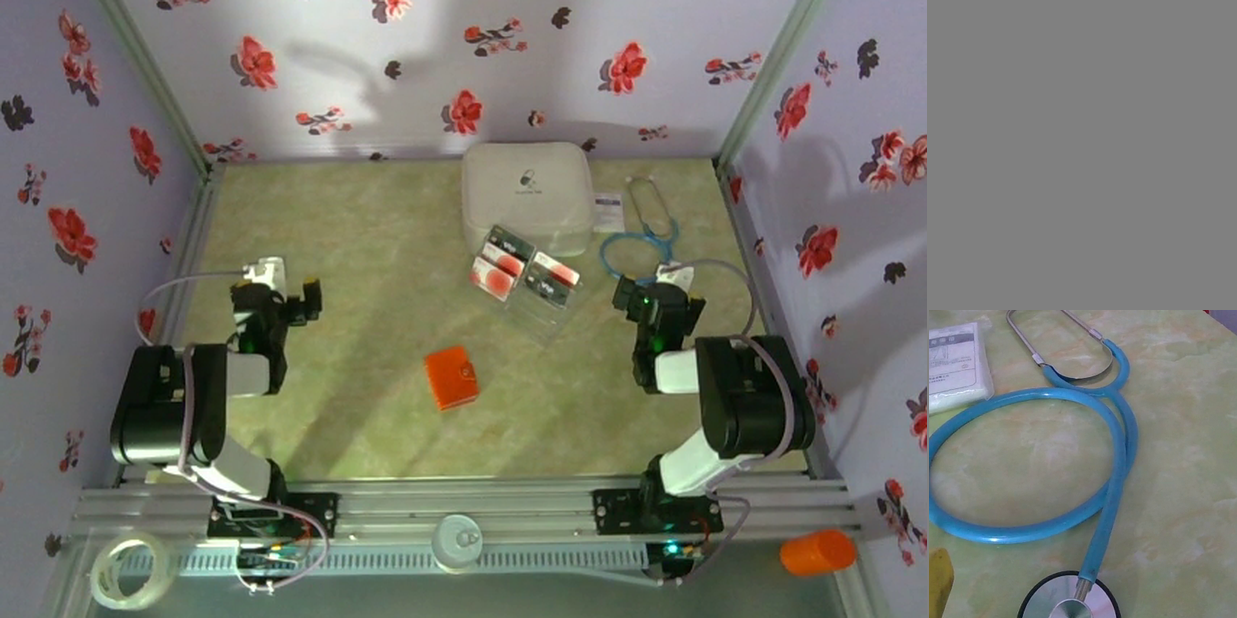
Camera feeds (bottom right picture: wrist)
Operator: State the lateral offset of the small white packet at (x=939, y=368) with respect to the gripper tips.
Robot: For the small white packet at (x=939, y=368): 12.4 centimeters to the left.
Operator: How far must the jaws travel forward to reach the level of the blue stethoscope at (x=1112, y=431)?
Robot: About 11.5 centimeters.
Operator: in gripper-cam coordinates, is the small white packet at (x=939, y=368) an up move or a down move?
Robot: Go up to aim at the small white packet at (x=939, y=368).
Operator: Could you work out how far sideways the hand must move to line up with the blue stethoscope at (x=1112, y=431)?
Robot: It's 0.7 centimeters to the right.
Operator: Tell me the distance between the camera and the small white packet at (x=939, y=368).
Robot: I'd say 23.4 centimeters.
